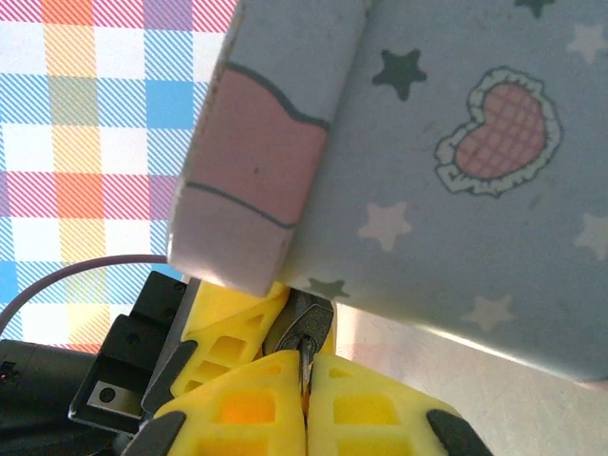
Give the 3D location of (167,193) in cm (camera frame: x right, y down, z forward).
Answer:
(-25.7, -7.0, 72.6)

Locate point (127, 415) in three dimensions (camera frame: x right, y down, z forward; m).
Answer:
(-0.087, 0.094, 0.187)

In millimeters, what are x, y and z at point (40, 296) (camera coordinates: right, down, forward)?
(-528, 137, 753)

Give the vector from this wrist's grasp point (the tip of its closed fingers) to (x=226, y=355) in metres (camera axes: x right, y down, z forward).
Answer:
(-0.029, 0.013, 0.048)

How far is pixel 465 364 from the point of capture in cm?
18.0

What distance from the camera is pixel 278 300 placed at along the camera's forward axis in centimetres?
13.2

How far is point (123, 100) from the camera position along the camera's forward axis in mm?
692

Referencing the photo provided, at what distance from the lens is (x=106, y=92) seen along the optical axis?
68.8cm

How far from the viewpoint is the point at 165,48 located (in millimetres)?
680

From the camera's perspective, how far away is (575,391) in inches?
4.51

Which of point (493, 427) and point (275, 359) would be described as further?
point (493, 427)

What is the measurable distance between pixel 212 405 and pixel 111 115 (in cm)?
75.6

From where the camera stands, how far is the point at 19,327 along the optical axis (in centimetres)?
76.2

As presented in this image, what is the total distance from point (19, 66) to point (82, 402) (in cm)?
73.8

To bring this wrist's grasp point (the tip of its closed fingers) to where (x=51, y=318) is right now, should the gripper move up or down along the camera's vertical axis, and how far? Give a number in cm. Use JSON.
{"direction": "down", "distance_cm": 14.9}

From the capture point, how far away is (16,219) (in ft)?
2.372

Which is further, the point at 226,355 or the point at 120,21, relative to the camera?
the point at 120,21

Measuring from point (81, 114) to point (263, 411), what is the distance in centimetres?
78.0

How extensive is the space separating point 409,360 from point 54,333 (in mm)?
789

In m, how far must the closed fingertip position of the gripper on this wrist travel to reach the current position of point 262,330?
0.047

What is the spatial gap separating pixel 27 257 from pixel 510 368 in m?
0.862

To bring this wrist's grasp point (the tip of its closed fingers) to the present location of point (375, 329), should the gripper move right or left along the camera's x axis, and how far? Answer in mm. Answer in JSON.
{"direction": "right", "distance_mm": 67}

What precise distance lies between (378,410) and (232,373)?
3.0cm

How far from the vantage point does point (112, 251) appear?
74.1cm

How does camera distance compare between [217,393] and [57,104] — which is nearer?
[217,393]

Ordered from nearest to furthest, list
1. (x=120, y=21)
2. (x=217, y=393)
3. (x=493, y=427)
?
1. (x=217, y=393)
2. (x=493, y=427)
3. (x=120, y=21)

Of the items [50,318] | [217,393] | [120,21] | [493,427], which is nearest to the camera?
[217,393]
